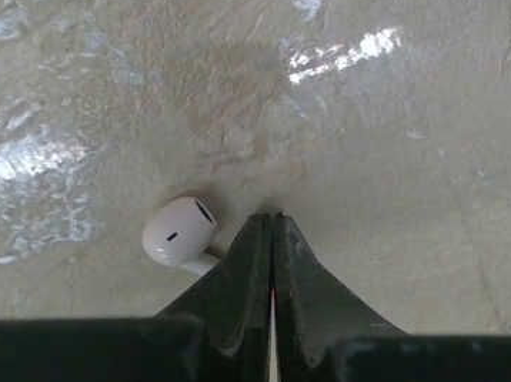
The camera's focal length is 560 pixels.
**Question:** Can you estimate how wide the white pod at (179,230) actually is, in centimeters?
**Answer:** Around 1.7cm across.

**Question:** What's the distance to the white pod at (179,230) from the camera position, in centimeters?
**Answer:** Roughly 14.2cm.

